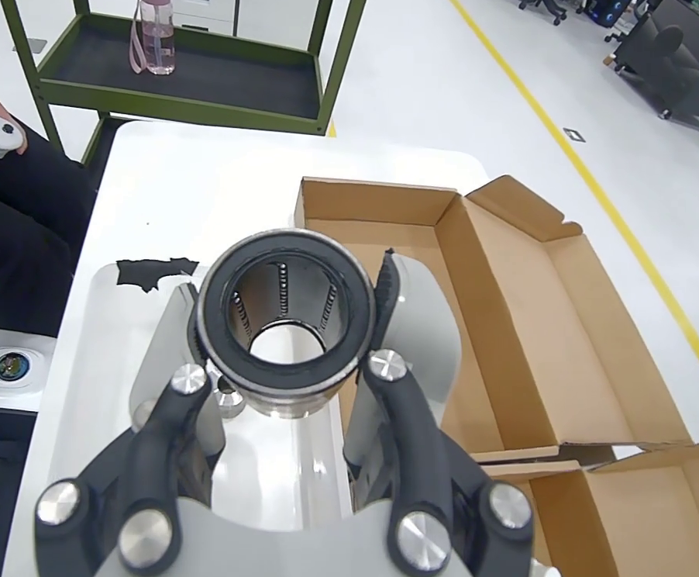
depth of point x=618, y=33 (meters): 3.716
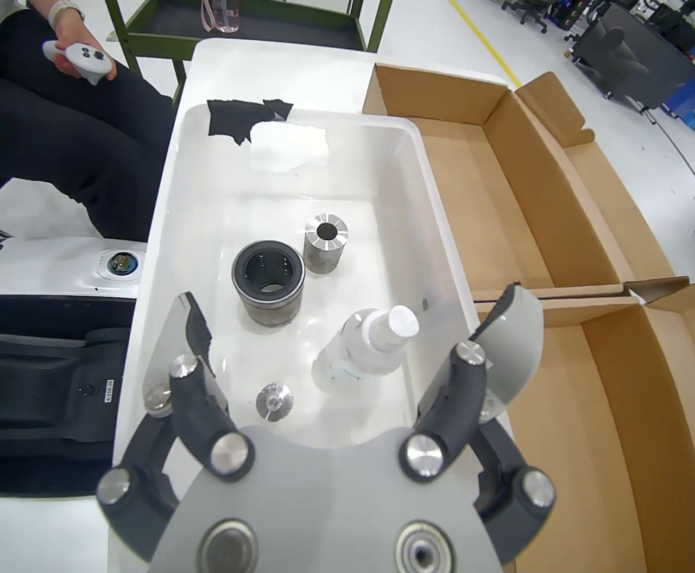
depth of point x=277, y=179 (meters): 0.274
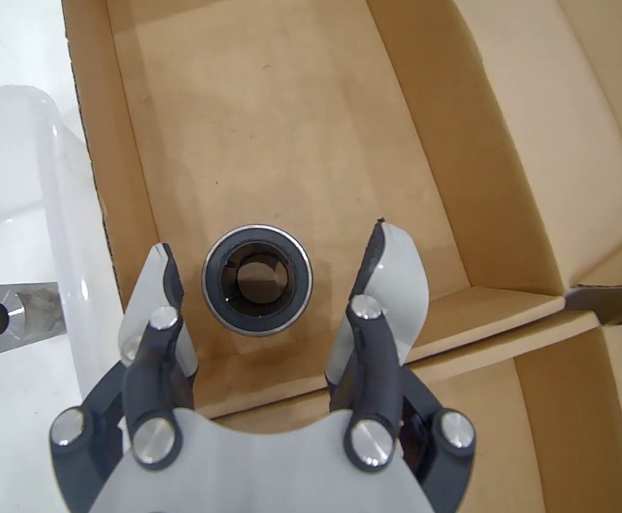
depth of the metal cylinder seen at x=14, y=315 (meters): 0.135
